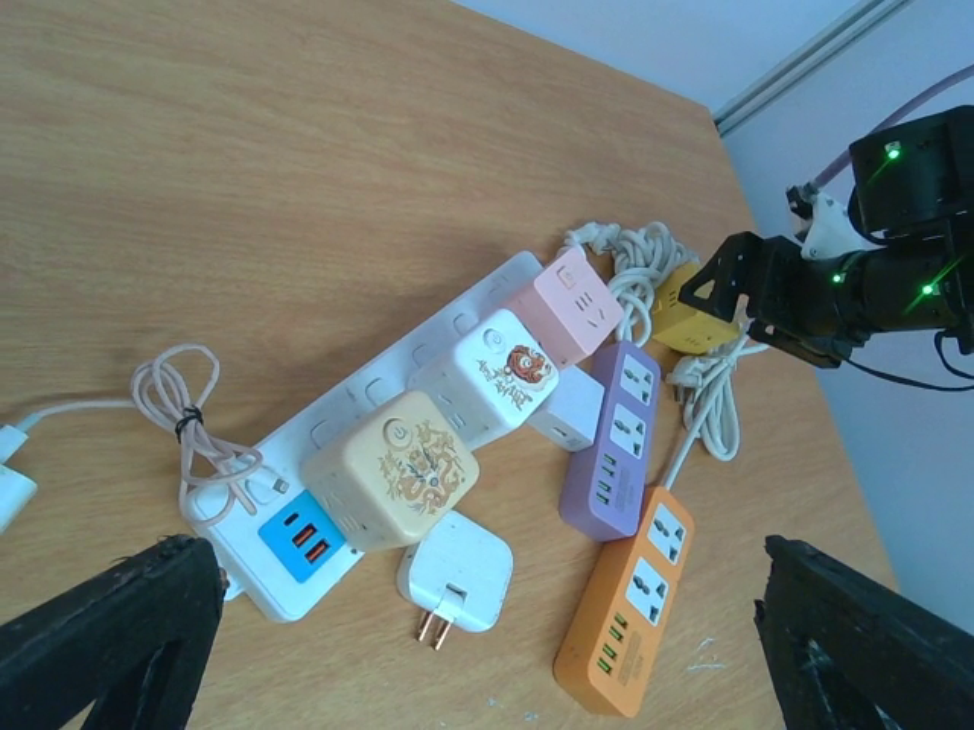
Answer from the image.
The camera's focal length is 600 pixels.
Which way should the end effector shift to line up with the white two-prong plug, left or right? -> left
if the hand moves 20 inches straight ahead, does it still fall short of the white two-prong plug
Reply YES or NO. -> NO
